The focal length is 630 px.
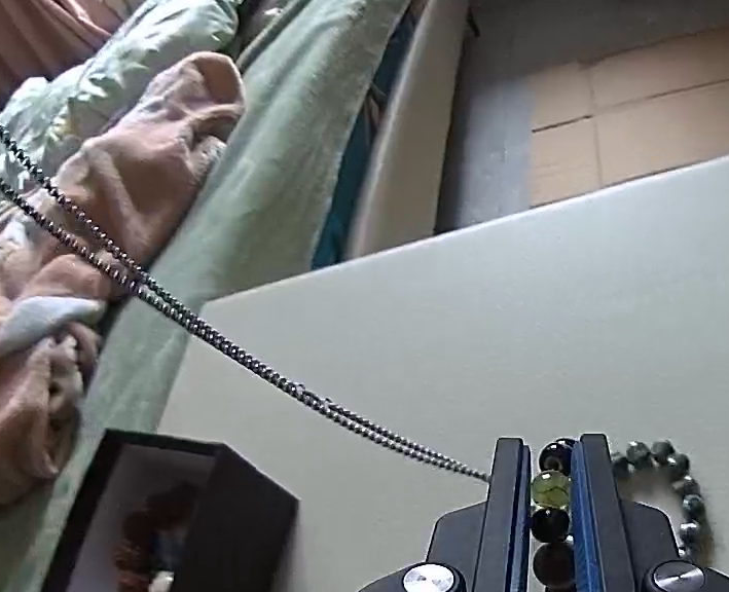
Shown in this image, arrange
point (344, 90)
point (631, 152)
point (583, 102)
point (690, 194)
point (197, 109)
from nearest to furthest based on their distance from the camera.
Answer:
point (690, 194) → point (197, 109) → point (344, 90) → point (631, 152) → point (583, 102)

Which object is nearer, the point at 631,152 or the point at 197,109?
the point at 197,109

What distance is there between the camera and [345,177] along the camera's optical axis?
0.790 m

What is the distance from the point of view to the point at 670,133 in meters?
0.983

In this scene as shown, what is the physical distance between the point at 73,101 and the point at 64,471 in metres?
0.771

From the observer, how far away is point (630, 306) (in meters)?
0.271

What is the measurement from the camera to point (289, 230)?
0.613 metres

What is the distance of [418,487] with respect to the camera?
273mm

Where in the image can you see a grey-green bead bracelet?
(676, 484)

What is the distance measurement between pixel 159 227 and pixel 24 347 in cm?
17.4

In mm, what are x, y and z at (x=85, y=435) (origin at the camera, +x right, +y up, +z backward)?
(-223, -103, -453)

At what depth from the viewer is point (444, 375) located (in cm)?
30.7

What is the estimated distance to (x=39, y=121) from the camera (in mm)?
1164

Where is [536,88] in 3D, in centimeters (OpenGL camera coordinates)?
(35.7, 45.4, -129.2)

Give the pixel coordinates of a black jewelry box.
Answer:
[177,546]

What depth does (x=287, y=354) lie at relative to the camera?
1.258 feet

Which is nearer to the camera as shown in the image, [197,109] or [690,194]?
[690,194]

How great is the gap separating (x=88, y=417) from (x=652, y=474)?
415 mm

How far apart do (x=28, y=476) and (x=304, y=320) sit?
0.281 m
